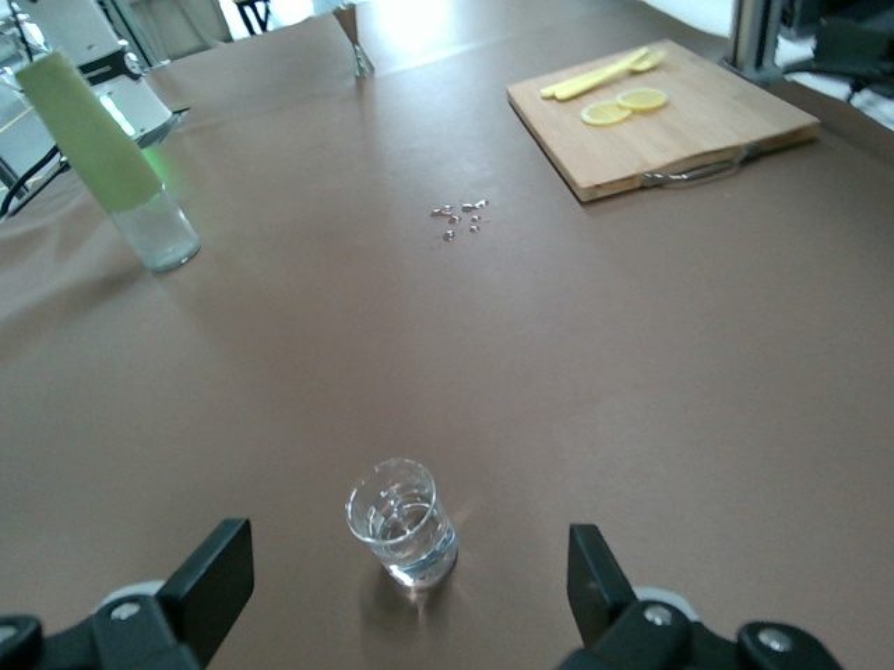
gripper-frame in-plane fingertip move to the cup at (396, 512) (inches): left by 0.8 and down by 2.6
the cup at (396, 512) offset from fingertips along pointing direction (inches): 6.3
